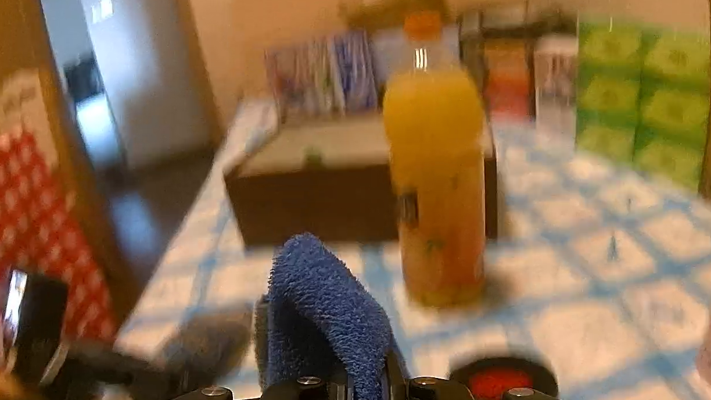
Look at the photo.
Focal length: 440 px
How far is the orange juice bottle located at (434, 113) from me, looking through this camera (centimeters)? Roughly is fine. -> 33 cm.
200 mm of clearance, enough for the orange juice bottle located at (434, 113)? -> Yes.
